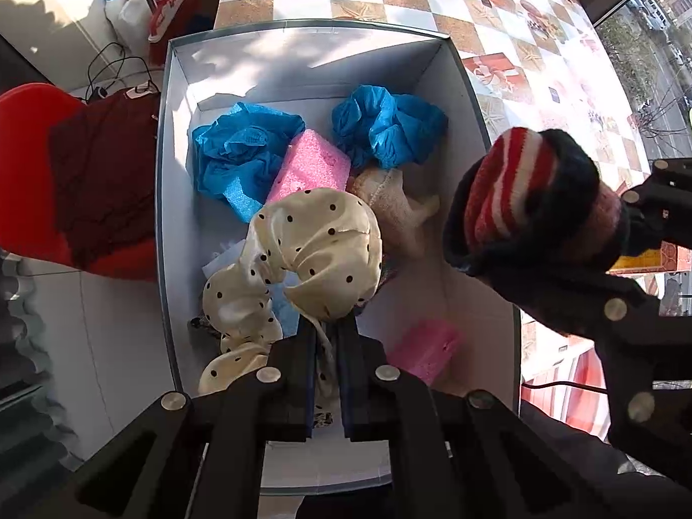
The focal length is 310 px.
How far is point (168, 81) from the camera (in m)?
0.154
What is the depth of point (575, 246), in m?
0.064
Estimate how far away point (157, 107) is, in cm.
48.1
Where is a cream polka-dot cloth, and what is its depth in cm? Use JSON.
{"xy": [323, 235], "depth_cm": 11.0}
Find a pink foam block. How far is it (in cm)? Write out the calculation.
Pixel: (314, 162)
Edge pixels: (282, 163), (345, 189)
Apparent size = √((345 - 282)² + (189 - 163)²) = 68 px
True size ≈ 4.7 cm
Distance from the camera = focal length × true size / apparent size = 310 × 4.7 / 68 = 21.4 cm
